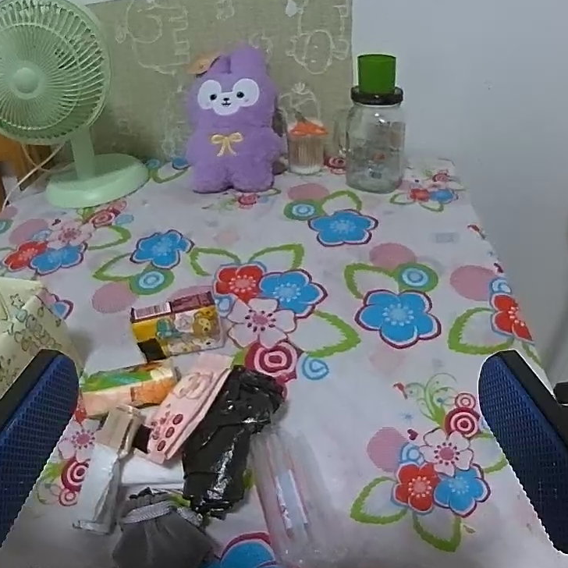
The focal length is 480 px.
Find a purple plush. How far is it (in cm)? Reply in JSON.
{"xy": [232, 145], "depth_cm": 66.8}
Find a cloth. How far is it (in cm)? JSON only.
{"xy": [375, 307], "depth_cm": 45.2}
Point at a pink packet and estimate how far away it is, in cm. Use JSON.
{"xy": [180, 413], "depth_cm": 29.7}
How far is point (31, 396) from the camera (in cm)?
8.6
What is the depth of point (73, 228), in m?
0.625
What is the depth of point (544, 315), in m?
0.931
